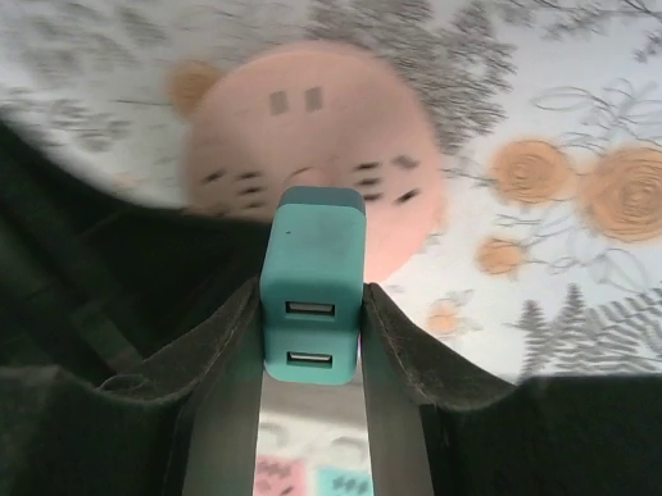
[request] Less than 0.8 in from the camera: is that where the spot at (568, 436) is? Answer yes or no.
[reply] No.
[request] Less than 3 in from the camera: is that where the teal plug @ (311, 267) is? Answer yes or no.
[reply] No.
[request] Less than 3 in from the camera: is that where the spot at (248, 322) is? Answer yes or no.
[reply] No.
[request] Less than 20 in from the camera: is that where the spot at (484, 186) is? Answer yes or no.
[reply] Yes.
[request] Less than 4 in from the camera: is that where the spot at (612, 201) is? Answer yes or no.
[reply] No.
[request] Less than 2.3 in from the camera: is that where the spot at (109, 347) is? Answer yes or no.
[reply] No.
